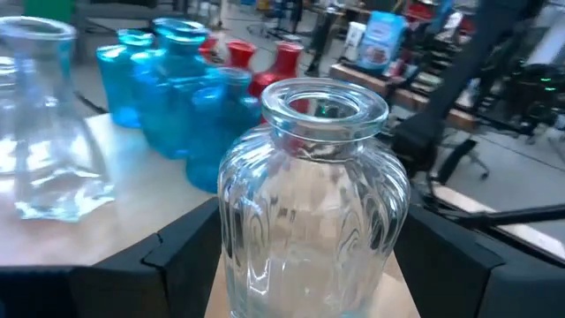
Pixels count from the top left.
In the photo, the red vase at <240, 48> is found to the left of the gripper.
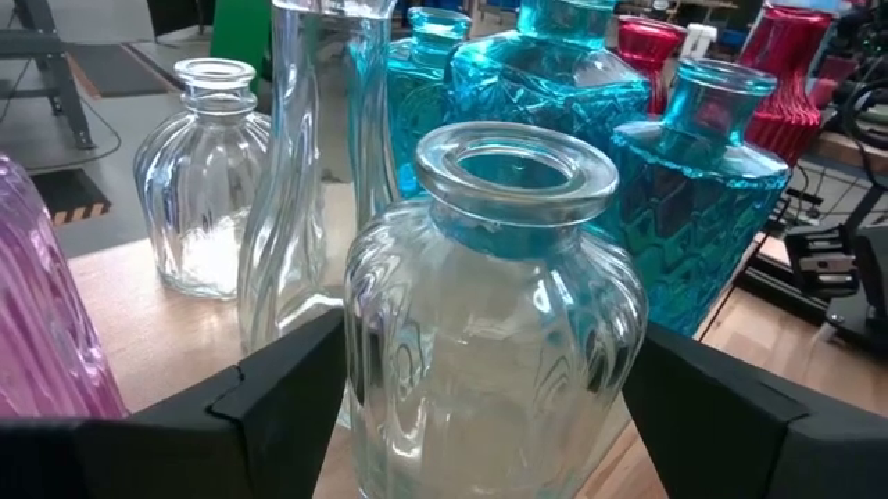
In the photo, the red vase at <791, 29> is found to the right of the gripper.
